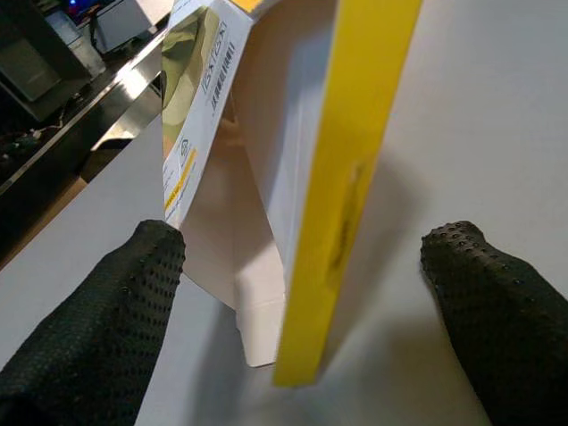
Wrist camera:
Report the depth value at the surface at (87,118). [cm]

The estimated depth of the surface at (87,118) from the camera is 72.0 cm.

Report the depth value at the surface at (376,38). [cm]

The estimated depth of the surface at (376,38) from the camera is 5.6 cm.

Report the depth value at the surface at (213,126). [cm]

The estimated depth of the surface at (213,126) from the camera is 9.5 cm.

